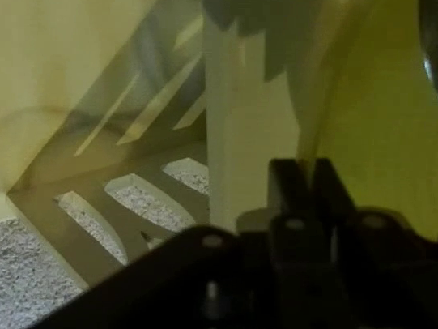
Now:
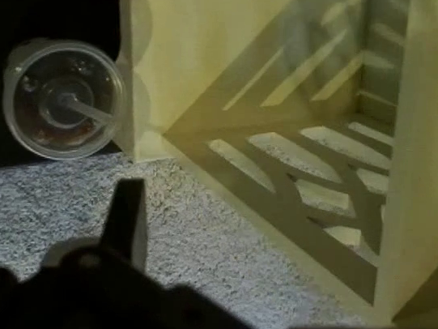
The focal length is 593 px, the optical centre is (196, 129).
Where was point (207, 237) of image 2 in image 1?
hidden
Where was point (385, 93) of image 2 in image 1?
hidden
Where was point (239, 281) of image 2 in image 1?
hidden
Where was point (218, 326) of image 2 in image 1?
on the gripper
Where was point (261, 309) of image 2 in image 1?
hidden
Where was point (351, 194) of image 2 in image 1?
hidden
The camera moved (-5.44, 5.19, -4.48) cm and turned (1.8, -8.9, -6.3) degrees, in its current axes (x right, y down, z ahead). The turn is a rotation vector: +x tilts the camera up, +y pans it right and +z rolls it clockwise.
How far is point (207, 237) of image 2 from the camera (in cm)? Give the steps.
In image 1: hidden, so can't triangulate
Depth by eye ≈ 128.2 cm
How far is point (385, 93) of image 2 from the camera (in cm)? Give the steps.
In image 1: hidden, so can't triangulate
Depth by eye ≈ 62.5 cm
